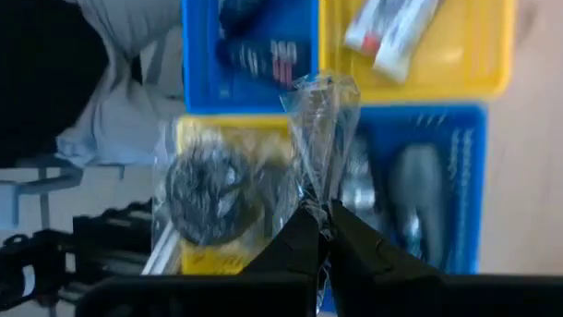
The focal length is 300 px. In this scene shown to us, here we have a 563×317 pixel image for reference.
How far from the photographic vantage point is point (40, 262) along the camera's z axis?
372mm

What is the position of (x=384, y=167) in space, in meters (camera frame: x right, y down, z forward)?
(0.083, 0.008, 0.240)

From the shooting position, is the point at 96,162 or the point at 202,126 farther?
the point at 96,162

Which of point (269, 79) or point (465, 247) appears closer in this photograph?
point (465, 247)

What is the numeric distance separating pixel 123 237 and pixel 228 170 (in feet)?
0.754

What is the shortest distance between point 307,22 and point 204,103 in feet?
0.381

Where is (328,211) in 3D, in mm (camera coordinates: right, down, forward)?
(15, 16, 93)

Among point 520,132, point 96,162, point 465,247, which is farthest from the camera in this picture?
point 96,162

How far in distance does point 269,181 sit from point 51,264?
13.40 inches

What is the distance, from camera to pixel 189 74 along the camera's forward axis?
247 mm

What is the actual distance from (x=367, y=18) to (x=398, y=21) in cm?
2.6

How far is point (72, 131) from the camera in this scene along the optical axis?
646 millimetres

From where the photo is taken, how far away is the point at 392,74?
0.731 ft

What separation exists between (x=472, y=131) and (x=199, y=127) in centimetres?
19.7

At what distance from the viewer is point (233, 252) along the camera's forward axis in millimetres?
284

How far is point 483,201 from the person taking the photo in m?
0.225

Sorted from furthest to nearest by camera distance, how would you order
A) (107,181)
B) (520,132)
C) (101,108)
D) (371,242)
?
(107,181), (101,108), (520,132), (371,242)

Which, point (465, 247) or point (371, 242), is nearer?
point (371, 242)

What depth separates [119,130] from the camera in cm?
65.8

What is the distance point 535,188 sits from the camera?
8.33 inches

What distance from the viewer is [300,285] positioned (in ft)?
0.112

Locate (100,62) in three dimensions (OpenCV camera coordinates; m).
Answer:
(-0.389, -0.206, 0.648)

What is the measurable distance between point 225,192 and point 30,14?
58.7 cm
